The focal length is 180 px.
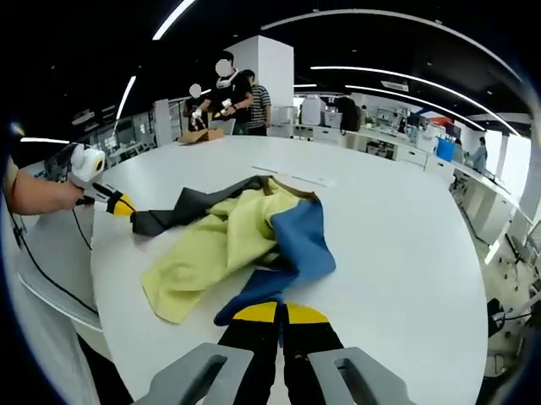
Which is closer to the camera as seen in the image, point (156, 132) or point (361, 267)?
point (361, 267)

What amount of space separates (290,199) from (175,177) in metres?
0.48

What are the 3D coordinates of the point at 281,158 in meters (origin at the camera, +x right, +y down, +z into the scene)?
(0.017, -0.241, 0.702)

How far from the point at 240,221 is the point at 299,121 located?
8.661ft

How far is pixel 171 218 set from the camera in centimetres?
30.3

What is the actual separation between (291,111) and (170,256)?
113.83 inches

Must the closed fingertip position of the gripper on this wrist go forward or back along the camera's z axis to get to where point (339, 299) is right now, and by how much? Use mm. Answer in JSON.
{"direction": "forward", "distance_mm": 62}

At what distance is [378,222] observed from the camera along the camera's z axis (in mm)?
323

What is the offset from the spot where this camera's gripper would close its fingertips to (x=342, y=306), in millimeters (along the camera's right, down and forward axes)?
(66, 50, 53)

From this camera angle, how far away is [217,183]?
1.638ft

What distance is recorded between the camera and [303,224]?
0.920 ft

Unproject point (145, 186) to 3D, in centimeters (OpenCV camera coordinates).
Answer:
(-49.0, -11.3, 52.9)

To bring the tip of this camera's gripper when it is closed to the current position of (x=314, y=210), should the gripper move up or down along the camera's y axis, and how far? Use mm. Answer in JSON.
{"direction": "up", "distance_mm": 67}

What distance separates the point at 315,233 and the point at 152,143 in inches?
244.57

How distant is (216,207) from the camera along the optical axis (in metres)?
0.33

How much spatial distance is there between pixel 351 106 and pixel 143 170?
237.0 cm

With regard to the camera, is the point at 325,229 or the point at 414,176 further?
the point at 414,176

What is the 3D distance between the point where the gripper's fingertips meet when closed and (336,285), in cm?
10.9

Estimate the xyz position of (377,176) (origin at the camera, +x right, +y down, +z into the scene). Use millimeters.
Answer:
(352, -141, 544)

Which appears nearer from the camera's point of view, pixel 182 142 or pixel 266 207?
pixel 266 207

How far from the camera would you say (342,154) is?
0.79 meters

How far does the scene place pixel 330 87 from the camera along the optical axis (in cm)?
477.5

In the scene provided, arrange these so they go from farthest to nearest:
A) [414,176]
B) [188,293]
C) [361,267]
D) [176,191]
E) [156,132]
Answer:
[156,132] > [414,176] > [176,191] > [361,267] > [188,293]

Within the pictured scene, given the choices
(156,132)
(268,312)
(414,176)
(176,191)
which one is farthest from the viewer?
(156,132)

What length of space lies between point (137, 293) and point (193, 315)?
10.4 centimetres

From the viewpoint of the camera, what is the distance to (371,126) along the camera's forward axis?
404.5cm

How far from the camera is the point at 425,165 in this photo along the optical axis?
146.5cm
